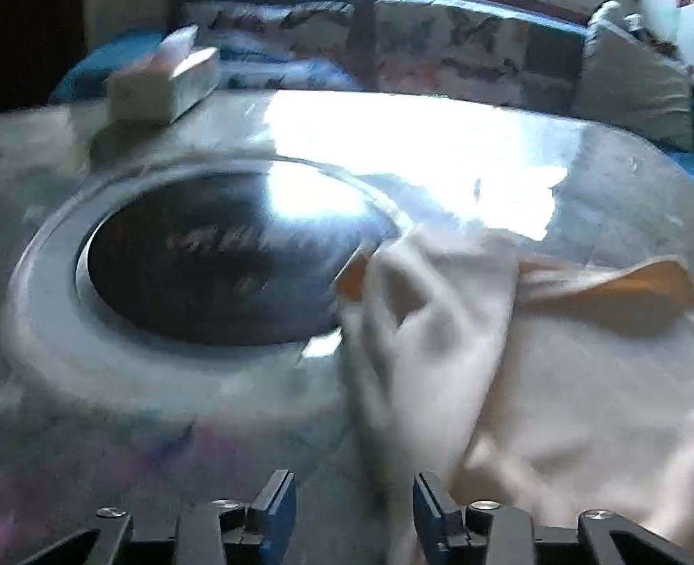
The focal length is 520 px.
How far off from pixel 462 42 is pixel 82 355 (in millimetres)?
1937

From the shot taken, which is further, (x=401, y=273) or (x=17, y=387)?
(x=401, y=273)

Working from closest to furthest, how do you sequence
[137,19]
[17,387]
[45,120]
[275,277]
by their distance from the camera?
1. [17,387]
2. [275,277]
3. [45,120]
4. [137,19]

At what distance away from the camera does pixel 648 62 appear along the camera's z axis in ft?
6.167

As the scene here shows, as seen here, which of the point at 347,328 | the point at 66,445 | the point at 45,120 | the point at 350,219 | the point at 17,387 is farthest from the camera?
the point at 45,120

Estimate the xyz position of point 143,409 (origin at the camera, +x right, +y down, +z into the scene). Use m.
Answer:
(-0.099, 0.060, 0.234)

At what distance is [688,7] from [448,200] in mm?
2808

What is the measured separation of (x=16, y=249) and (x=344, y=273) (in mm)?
247

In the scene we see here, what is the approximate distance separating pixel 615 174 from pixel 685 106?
6.377 ft

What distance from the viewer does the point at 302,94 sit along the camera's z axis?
25.09 inches

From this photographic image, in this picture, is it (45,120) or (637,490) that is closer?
(637,490)

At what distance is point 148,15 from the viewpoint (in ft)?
5.799

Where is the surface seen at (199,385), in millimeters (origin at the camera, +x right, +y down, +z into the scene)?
(-74, 51, 251)

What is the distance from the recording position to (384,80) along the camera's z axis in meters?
1.856

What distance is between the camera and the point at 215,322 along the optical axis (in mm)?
292

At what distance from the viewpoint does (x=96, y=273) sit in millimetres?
319

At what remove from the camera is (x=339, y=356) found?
0.908 feet

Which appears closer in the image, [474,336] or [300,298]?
[474,336]

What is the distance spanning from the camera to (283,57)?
5.547 ft

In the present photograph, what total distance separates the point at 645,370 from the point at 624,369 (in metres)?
0.017

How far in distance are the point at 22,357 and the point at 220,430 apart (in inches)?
5.09

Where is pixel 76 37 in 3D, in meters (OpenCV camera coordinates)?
(-1.131, -1.080, 1.817)

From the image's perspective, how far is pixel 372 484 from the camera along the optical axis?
21.3 cm
